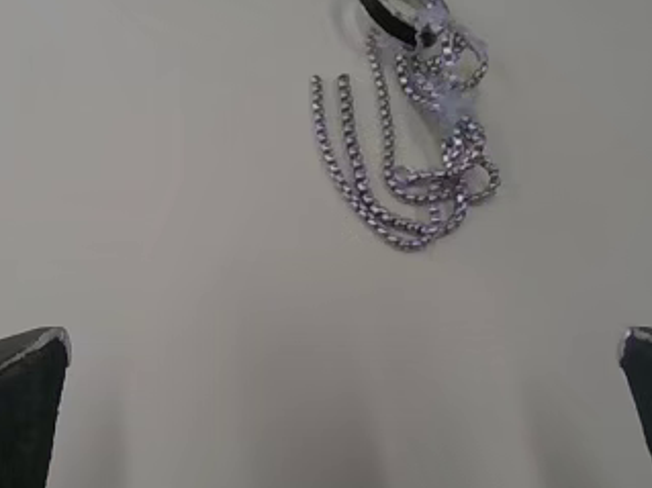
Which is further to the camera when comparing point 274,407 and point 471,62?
point 471,62

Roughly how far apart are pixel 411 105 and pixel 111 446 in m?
0.101

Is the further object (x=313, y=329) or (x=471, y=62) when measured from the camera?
(x=471, y=62)

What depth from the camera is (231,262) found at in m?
0.158

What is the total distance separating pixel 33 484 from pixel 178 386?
5.7cm

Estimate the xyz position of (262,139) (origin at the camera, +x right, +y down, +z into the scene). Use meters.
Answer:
(-0.014, -0.022, 0.174)

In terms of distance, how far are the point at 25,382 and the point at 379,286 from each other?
90 mm

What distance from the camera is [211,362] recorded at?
0.147 meters

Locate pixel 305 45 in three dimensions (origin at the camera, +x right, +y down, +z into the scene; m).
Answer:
(-0.005, -0.046, 0.188)

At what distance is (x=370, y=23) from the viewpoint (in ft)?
0.643

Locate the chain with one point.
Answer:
(452, 158)

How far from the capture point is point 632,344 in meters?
0.100

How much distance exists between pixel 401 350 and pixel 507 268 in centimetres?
3.1

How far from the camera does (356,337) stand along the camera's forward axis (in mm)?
156

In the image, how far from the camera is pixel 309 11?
0.193 m

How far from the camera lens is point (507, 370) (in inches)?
6.27

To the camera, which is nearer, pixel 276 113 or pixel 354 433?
pixel 354 433

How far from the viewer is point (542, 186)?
18.3cm
